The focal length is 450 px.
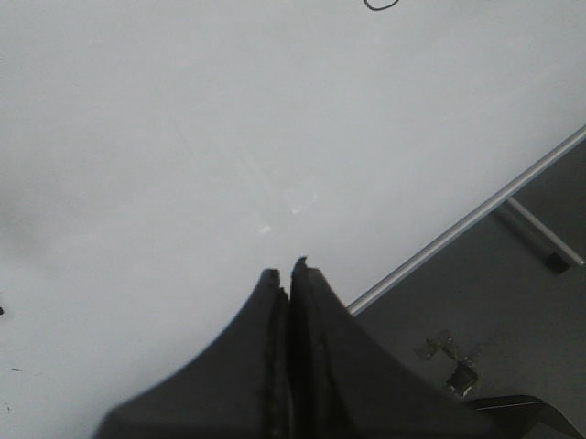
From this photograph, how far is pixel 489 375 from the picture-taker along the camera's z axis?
1.081 meters

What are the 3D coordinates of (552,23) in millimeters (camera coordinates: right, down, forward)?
(264, -180, 462)

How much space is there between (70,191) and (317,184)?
0.194 m

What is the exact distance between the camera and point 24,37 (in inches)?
10.08

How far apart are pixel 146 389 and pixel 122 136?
21.6cm

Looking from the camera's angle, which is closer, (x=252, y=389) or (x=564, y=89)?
(x=252, y=389)

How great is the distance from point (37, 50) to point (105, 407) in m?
0.276

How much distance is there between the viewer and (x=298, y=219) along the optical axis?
1.306 feet

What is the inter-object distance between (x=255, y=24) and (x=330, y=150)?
12.3 centimetres

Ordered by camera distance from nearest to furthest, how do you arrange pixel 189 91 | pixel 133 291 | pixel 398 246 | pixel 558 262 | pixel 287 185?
pixel 189 91, pixel 133 291, pixel 287 185, pixel 398 246, pixel 558 262

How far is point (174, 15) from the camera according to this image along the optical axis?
0.951 ft

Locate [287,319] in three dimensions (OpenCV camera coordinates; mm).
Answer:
(-2, 30, 112)

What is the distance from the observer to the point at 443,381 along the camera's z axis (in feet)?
3.542

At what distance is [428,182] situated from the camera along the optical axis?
1.504 feet

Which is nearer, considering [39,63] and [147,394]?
[147,394]

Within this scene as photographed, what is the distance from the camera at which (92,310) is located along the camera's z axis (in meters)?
0.334

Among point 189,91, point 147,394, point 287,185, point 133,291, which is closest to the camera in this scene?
point 147,394

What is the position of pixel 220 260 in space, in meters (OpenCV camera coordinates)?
(-0.061, 0.051, 0.373)

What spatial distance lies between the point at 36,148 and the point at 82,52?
0.216 feet

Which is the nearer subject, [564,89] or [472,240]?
[564,89]

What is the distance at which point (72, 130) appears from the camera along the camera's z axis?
28.5cm

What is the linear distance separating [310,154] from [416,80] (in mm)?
121

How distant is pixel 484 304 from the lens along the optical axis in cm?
116.0
